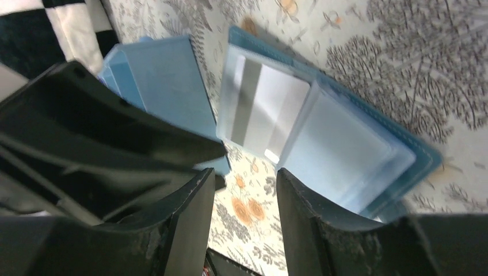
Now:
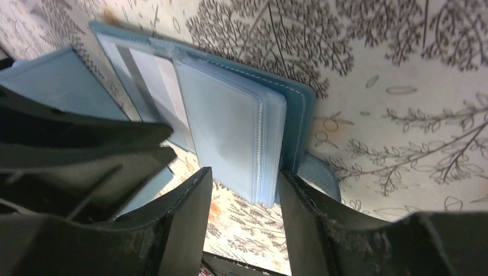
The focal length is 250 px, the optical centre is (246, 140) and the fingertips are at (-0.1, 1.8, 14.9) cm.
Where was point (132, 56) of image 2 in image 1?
[259, 72]
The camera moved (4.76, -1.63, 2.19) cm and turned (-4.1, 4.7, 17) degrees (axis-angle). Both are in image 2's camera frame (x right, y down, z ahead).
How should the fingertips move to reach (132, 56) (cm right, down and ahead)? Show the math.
In image 1: (259, 72)
Lens distortion: small
With the camera's turn undone = (259, 72) rotated by (4.1, -4.7, -17) degrees = (215, 55)
Disparity in x = 215 − 132 = 83 px
Pixels from centre = 215 − 246 = -31 px
Depth = (focal length × move right − pixels from centre × move ahead) / disparity = (250 × 4.76 − (-31) × 2.19) / 83 = (1190 − (-67.89)) / 83 = 1257.89 / 83 = 15.2 cm
Right of the camera = (x − centre x) × depth / focal length = (132 − 246) × 15.2 / 250 = -6.9 cm
Down from the camera = (y − centre y) × depth / focal length = (56 − 140) × 15.2 / 250 = -5.1 cm
Offset = (right, down, depth) − fingertips = (-6.9, -5.1, 15.2) − (-0.1, 1.8, 14.9) = (-6.8, -6.9, 0.3) cm
Would closing now pinch that exact spot? no
